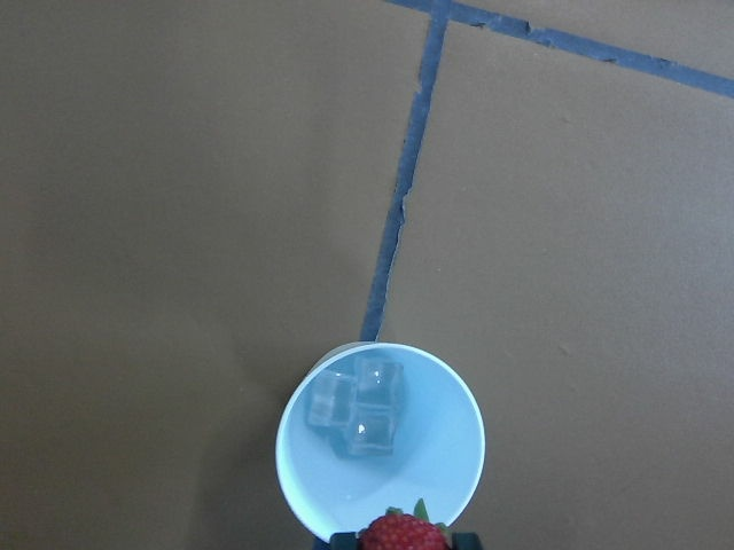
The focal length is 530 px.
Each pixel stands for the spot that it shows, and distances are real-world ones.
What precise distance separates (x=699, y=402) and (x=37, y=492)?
13.93 inches

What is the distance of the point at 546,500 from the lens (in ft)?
0.954

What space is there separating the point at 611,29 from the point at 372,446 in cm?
25.9

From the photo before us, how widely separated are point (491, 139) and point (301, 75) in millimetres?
105

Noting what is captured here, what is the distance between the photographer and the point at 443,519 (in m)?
0.202

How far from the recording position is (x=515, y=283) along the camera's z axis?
11.33 inches

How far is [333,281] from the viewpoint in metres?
0.276

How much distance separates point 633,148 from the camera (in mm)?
294

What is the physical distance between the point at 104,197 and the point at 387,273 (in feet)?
0.478

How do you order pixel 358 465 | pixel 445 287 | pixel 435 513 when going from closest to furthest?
pixel 435 513 < pixel 358 465 < pixel 445 287

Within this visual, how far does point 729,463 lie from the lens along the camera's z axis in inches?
11.95

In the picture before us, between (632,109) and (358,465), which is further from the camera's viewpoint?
(632,109)

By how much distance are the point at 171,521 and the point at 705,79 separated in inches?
14.71

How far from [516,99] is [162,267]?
8.06 inches

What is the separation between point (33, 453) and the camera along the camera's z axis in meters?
0.260

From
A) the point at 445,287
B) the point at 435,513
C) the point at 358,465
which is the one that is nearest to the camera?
the point at 435,513

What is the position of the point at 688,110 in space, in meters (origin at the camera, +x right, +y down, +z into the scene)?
(0.180, -0.094, 0.298)

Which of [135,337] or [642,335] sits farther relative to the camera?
[642,335]

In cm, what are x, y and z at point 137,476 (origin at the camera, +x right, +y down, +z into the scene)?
(-11.5, 9.9, 26.6)

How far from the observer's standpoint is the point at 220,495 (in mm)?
270

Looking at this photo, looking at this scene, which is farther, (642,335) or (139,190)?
(642,335)

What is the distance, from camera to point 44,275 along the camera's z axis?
0.854ft

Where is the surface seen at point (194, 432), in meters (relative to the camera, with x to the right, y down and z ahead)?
(-0.087, 0.078, 0.269)
